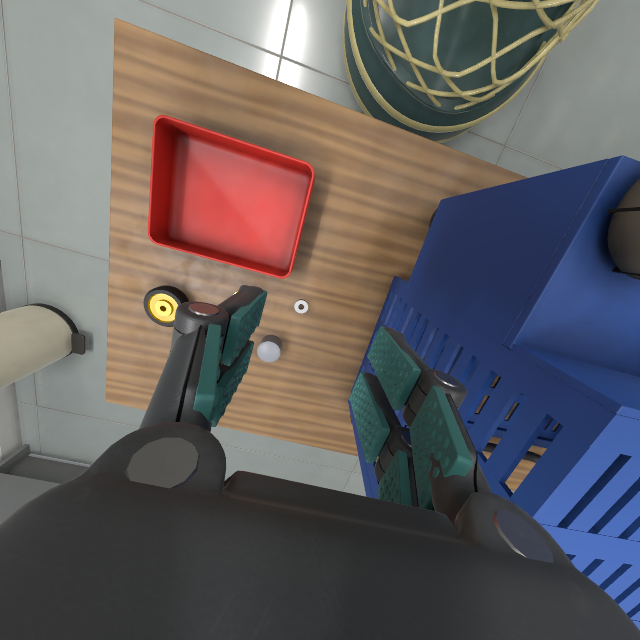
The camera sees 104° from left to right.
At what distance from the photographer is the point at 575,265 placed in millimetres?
128

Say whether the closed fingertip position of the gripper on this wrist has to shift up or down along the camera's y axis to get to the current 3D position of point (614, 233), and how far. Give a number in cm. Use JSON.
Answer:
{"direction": "up", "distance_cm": 6.1}

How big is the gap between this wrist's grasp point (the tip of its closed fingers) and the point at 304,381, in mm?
296

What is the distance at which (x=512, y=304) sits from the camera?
149 millimetres

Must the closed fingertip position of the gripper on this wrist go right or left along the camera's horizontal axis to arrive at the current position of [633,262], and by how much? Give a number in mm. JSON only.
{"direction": "right", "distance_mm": 146}

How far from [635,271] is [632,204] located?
31 mm

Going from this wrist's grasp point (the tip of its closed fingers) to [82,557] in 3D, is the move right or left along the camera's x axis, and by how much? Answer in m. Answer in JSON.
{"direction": "left", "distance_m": 0.016}

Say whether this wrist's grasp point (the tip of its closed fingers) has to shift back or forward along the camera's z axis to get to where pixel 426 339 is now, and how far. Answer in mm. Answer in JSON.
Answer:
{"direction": "forward", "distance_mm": 105}

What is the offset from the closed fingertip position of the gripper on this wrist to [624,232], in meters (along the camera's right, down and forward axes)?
(0.140, -0.060, -0.016)

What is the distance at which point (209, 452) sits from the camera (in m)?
0.037

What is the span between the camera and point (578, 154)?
0.886 metres

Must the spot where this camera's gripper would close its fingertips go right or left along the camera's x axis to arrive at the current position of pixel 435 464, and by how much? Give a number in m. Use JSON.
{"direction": "right", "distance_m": 0.034}

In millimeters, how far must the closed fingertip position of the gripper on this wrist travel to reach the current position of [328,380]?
295

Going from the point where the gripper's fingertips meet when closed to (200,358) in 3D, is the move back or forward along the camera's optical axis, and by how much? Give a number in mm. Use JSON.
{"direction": "back", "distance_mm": 69}

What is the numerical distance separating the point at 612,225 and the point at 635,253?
0.052 ft

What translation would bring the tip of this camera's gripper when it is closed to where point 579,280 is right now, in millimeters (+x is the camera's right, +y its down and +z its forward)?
(140, -42, 3)

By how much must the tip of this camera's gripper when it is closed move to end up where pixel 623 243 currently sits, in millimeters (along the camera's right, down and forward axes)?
(141, -56, -15)

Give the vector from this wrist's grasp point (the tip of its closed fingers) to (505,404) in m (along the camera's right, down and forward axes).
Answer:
(0.107, 0.025, 0.010)

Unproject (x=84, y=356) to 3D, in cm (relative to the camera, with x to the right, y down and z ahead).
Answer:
(-105.1, 16.3, 111.4)
